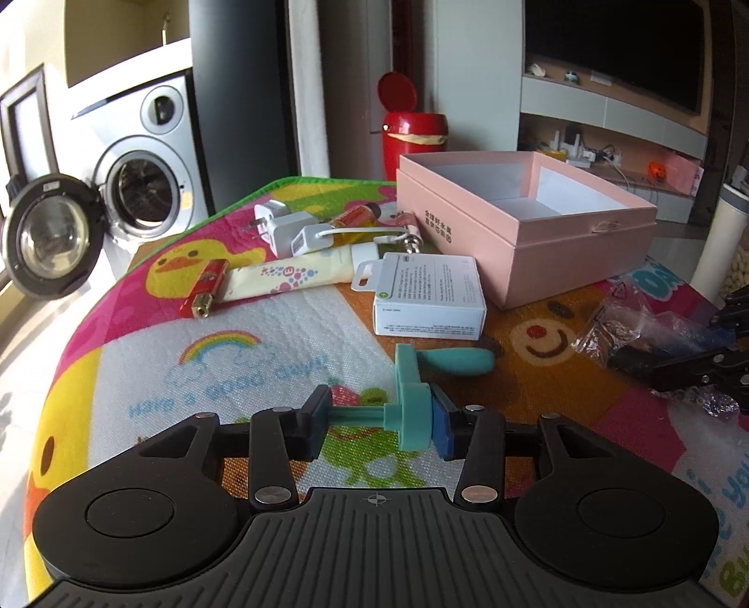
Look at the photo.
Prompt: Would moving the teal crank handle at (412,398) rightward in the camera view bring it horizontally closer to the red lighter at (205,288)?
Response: no

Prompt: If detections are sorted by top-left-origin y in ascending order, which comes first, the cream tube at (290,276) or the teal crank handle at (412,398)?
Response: the cream tube

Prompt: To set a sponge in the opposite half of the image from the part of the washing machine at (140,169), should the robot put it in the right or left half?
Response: right

